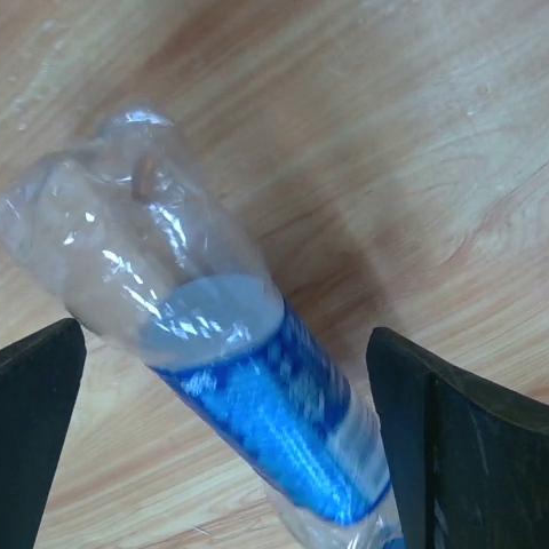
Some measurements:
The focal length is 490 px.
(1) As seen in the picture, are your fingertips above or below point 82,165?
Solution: below
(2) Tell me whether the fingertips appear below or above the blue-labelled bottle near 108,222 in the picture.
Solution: below
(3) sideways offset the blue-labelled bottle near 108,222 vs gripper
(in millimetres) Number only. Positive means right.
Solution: -27
